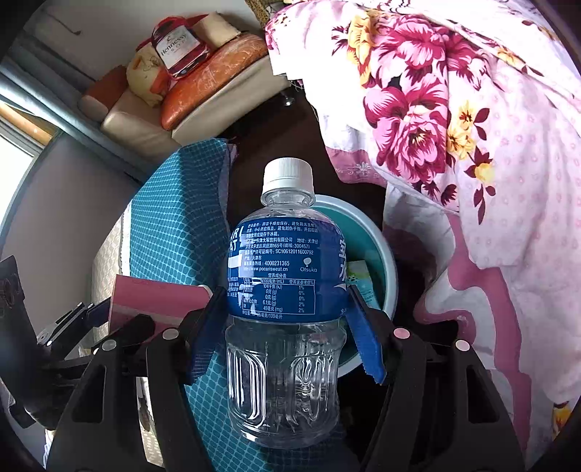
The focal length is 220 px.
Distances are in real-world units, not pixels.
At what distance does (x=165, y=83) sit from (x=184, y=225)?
123.2 centimetres

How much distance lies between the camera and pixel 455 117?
12.4cm

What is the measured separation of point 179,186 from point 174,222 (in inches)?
3.02

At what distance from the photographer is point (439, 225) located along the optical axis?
257 mm

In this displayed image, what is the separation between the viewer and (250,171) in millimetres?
1073

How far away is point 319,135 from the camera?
953mm

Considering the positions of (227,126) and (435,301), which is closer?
(435,301)

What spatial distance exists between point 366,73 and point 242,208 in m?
0.894

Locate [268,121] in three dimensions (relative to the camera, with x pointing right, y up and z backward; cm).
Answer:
(-10.4, 63.9, -114.2)

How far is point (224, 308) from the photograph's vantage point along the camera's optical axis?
4.25 inches

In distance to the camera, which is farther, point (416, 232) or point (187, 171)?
point (187, 171)

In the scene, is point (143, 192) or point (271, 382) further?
point (143, 192)

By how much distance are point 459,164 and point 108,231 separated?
113.8 centimetres

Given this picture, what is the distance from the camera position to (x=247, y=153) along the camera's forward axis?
3.704 feet

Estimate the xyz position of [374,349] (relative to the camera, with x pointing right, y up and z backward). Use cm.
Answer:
(3.4, -4.4, -7.3)

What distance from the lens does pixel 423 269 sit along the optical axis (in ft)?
1.235

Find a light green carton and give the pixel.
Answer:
(359,279)

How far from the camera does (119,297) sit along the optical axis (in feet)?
0.408
